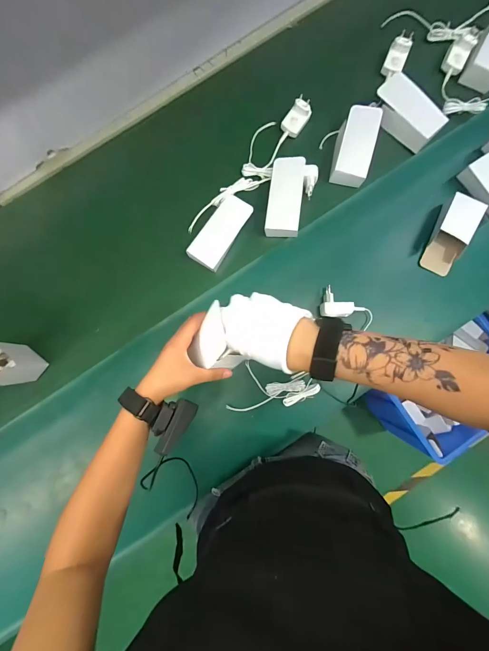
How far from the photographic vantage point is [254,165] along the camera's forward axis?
613 mm

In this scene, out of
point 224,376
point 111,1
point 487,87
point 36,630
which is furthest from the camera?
point 487,87

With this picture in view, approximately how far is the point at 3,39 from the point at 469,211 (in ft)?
2.849

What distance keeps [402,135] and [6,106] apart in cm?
76.5

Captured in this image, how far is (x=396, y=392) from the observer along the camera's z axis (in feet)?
0.869

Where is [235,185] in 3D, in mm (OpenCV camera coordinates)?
(-18, -290, 613)

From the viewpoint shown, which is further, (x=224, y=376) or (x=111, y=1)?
(x=111, y=1)

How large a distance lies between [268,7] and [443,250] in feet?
2.082

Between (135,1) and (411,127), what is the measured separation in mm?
584

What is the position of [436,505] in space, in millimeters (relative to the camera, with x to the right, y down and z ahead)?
(782, 733, 1208)

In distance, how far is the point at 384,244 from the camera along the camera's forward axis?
2.065 feet

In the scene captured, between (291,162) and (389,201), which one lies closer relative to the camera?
(291,162)

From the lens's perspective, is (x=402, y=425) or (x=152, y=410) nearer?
(x=152, y=410)

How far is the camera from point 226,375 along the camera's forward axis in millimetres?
409

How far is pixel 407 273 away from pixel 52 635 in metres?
0.708

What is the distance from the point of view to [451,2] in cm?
65.8

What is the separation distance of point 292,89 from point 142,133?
14.85 inches

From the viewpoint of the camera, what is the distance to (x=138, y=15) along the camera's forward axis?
1.908 ft

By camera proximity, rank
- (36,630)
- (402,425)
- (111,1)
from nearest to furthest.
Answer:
(36,630) < (111,1) < (402,425)

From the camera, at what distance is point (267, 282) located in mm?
610

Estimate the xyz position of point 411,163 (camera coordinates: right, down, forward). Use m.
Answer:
(0.353, -0.343, 0.628)

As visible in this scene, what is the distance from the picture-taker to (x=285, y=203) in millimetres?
579

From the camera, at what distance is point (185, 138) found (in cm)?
72.9
